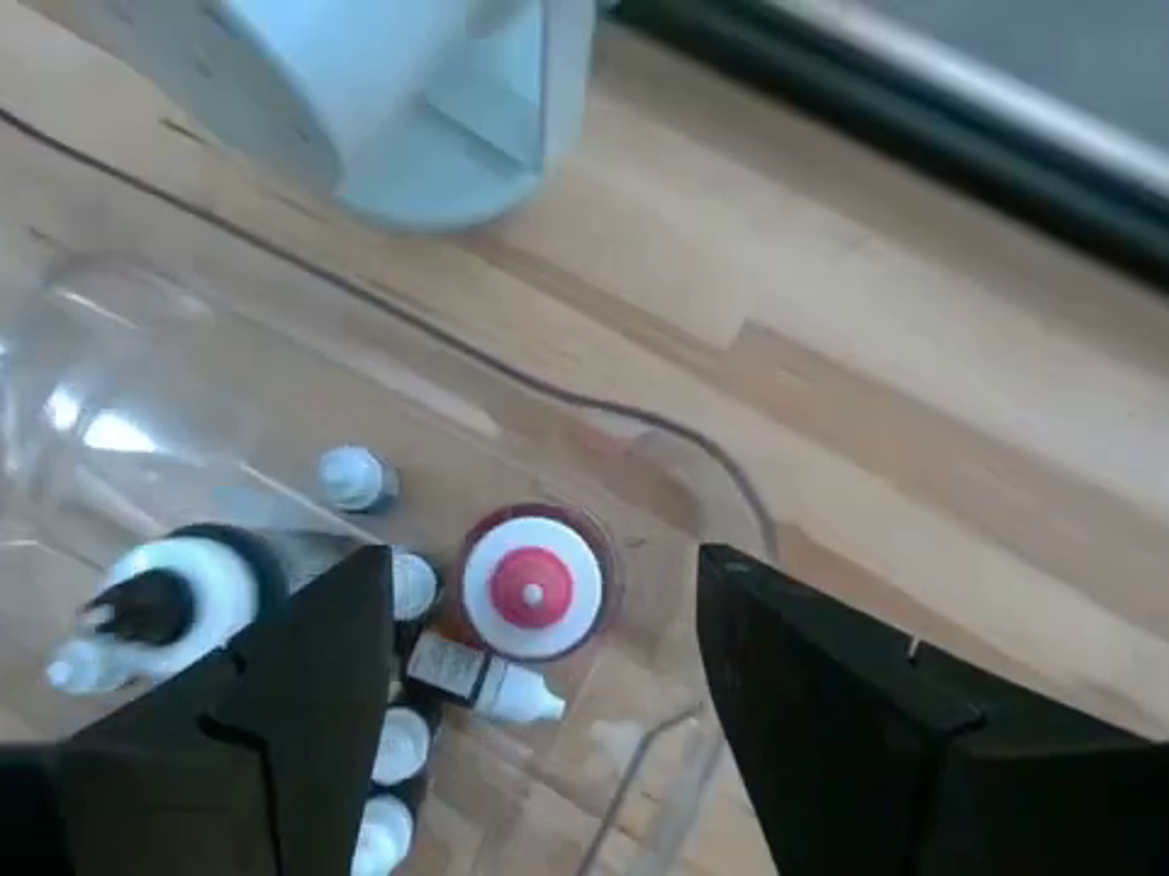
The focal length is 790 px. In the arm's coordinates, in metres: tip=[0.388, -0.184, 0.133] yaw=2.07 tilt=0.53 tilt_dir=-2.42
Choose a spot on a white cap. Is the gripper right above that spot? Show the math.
White cap: pixel (386, 828)
Where the gripper would land: (571, 572)
Gap right in the picture ~ -0.049 m
Gap up in the picture ~ -0.067 m
Picture right, in the arm's axes = (cos(yaw), sin(yaw)) = (cos(2.07), sin(2.07)) = (-0.479, 0.878)
Picture up, in the arm's axes = (-sin(yaw), cos(yaw)) = (-0.878, -0.479)
Move = gap right * picture right + gap up * picture up = -0.049 * (-0.479, 0.878) + (-0.067) * (-0.878, -0.479) = (0.082, -0.011) m
New position = tip + move = (0.388, -0.184) + (0.082, -0.011) = (0.470, -0.195) m
Distance to move = sqrt(0.082**2 + (-0.011)**2) = 0.083 m
Lined up (within 0.02 m)? 0.083 >= 0.02, so no
